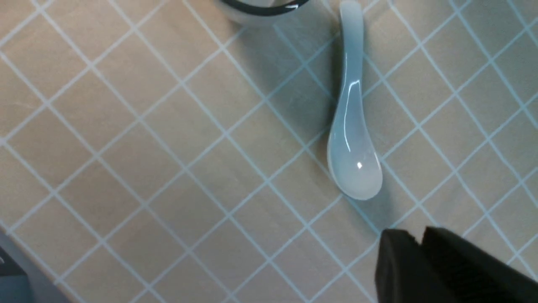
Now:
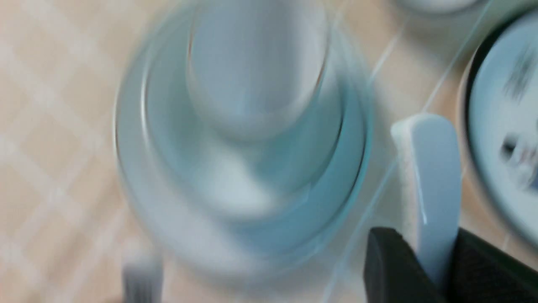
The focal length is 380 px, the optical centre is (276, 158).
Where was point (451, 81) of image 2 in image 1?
out of view
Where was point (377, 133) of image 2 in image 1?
out of view
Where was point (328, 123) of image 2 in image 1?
out of view
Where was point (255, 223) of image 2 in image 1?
out of view
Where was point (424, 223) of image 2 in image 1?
moved
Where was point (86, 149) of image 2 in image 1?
out of view
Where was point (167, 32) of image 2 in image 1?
out of view
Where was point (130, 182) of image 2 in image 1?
out of view
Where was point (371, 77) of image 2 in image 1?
out of view
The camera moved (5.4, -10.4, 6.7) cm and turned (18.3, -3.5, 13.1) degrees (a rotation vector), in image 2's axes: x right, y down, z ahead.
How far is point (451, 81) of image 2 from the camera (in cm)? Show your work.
In image 1: out of view, so can't triangulate
Depth by eye: about 27.3 cm
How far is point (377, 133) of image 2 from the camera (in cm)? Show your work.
In image 1: out of view, so can't triangulate
Depth by eye: about 26.6 cm
